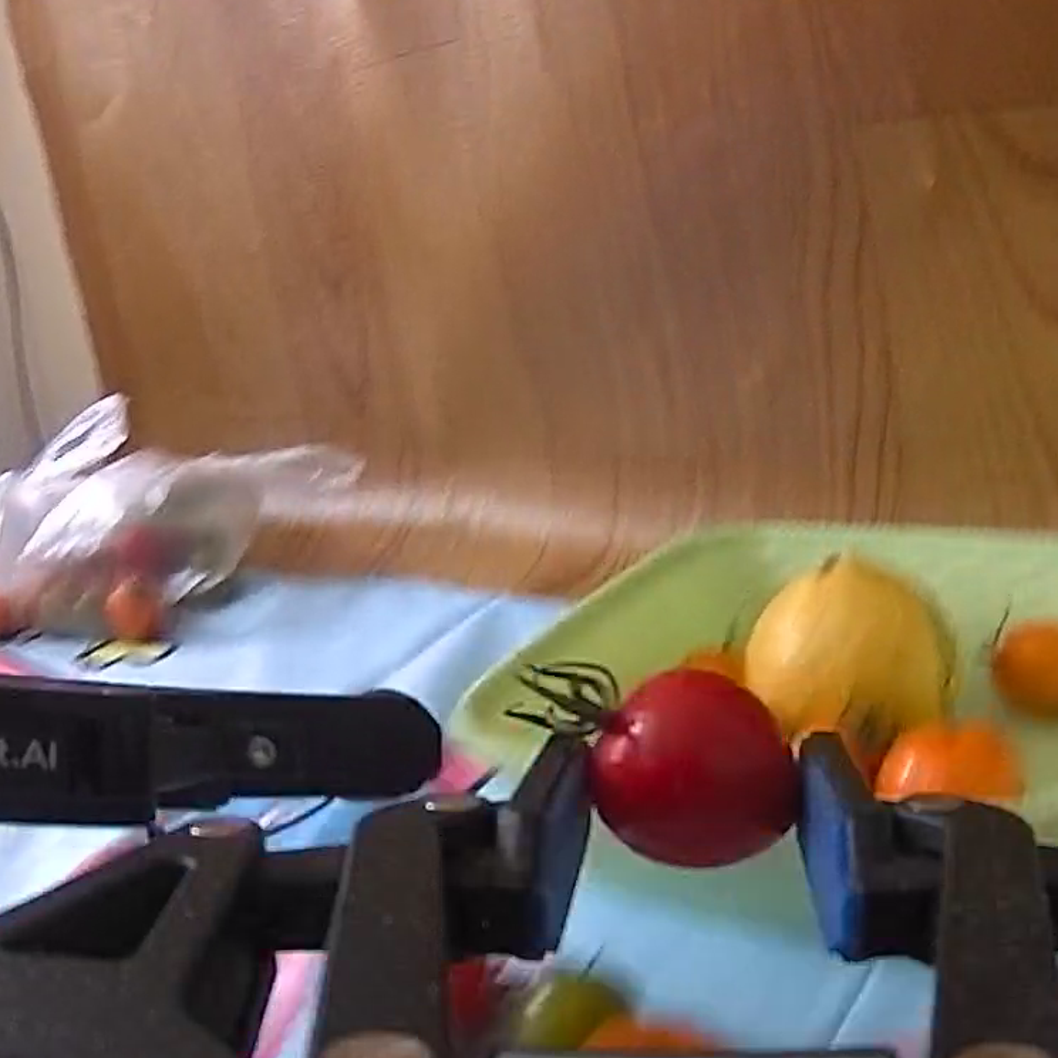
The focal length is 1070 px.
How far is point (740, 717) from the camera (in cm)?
14.1
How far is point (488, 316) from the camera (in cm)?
50.0
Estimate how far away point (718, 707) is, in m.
0.14
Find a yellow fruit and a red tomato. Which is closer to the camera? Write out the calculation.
Yellow fruit: pixel (852, 637), depth: about 29.7 cm
Red tomato: pixel (694, 778), depth: about 13.5 cm
Compare the depths: 13.5 < 29.7
Answer: red tomato
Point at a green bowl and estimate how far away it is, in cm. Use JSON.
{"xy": [694, 592], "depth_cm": 37.9}
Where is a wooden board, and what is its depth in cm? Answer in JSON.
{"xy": [615, 66], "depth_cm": 40.8}
